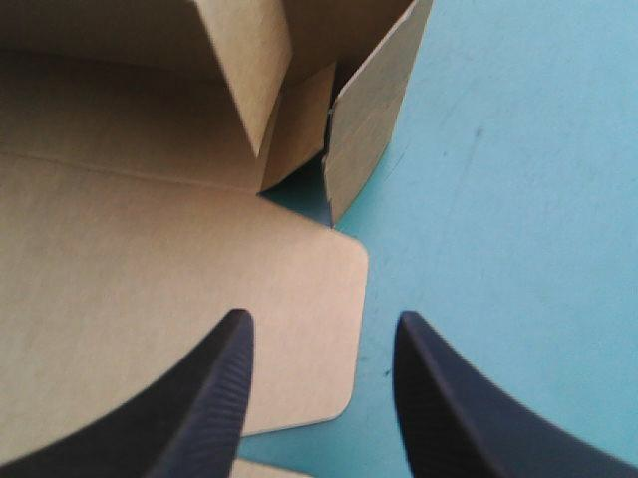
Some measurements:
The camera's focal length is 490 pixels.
pixel column 217, row 228 depth (from camera) (mm): 386
depth at pixel column 45, row 165 (mm): 401
pixel column 507, row 388 vs pixel column 544, row 427 nearer: pixel column 544, row 427
larger camera distance pixel column 144, row 311 or pixel column 624, row 117: pixel column 624, row 117
depth of pixel column 591, row 253 (mm): 390
